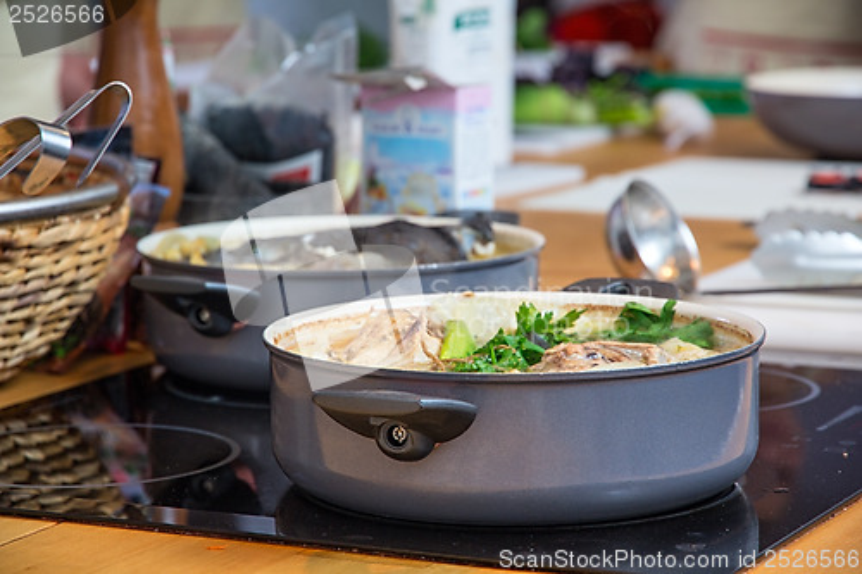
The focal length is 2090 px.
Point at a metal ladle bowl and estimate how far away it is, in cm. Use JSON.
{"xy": [652, 238], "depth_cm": 165.0}
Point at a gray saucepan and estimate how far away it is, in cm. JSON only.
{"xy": [516, 430], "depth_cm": 109.8}
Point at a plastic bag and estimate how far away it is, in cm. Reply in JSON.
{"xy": [285, 104], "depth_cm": 183.6}
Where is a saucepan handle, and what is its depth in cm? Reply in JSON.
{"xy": [399, 419], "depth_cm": 109.7}
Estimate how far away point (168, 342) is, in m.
1.404
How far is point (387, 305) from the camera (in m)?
1.245
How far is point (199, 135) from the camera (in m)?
1.778
